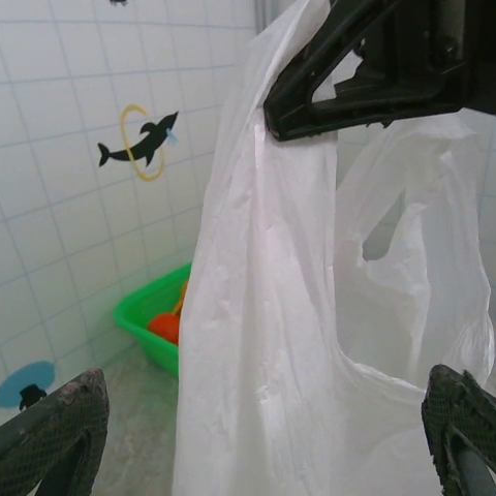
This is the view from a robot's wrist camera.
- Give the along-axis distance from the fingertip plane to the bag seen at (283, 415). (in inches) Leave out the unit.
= 1.2
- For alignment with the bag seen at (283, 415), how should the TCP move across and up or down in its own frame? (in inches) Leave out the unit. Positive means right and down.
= (0.3, 1.8)
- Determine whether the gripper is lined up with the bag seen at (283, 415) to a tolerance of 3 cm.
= no
